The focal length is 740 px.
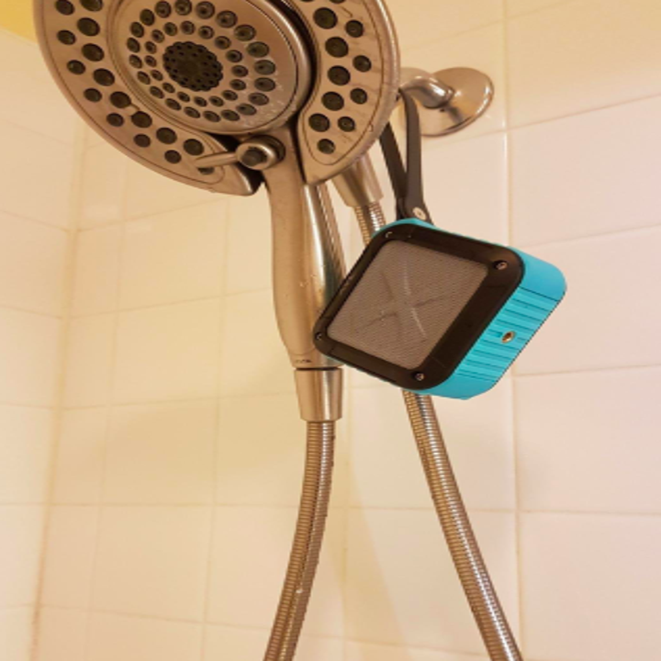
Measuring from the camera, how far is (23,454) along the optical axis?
869 mm

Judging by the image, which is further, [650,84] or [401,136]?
[401,136]

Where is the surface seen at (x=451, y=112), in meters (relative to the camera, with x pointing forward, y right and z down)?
(0.70, 0.11, -0.21)

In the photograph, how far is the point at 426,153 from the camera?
0.72 m

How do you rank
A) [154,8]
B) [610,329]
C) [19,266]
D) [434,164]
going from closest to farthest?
[154,8] → [610,329] → [434,164] → [19,266]

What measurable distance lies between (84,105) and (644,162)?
44 cm

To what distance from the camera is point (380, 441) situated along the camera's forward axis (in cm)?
68

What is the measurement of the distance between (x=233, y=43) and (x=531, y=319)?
0.78 ft

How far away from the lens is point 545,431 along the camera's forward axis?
23.9 inches

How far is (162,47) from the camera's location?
0.45 metres

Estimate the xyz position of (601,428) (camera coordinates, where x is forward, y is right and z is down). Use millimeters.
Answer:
(585, 215, 78)

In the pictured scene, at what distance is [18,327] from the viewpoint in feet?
2.90

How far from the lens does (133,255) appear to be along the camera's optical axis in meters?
0.90

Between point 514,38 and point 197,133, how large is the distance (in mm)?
355

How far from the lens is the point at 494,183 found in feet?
2.21

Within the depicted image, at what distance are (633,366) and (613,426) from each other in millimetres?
50

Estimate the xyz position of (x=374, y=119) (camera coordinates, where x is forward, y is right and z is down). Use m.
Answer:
(0.44, 0.03, -0.13)

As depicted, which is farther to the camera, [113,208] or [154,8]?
[113,208]

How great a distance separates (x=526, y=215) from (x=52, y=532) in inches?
25.5

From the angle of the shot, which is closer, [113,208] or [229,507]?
[229,507]

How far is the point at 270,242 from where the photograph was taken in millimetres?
791

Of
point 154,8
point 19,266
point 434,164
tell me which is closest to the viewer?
point 154,8

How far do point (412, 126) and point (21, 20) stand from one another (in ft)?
2.19
